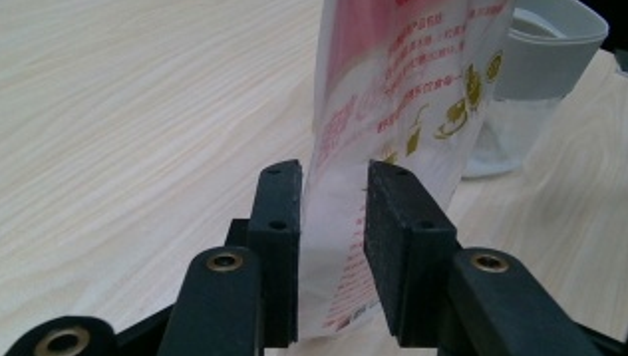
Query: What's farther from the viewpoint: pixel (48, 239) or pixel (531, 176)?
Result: pixel (531, 176)
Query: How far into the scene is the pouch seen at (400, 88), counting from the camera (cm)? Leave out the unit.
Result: 11.3
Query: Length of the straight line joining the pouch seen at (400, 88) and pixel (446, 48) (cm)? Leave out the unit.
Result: 1.5
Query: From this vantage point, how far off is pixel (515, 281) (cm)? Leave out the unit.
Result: 7.1
